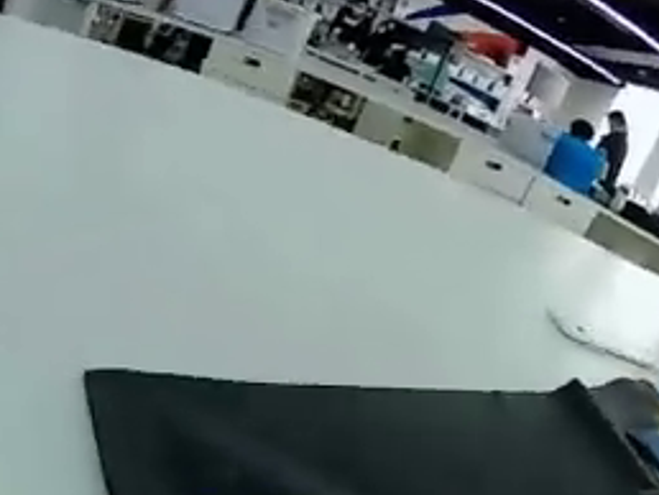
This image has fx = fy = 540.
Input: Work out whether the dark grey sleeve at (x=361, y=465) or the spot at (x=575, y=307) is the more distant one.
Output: spot at (x=575, y=307)
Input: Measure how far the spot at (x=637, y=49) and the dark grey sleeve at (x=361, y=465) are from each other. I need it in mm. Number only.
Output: 6715
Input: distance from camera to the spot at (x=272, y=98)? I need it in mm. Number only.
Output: 2187
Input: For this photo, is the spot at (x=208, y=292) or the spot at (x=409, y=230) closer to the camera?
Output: spot at (x=208, y=292)
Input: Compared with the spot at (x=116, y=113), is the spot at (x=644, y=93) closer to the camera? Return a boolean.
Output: False
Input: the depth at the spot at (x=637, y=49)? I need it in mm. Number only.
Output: 5332
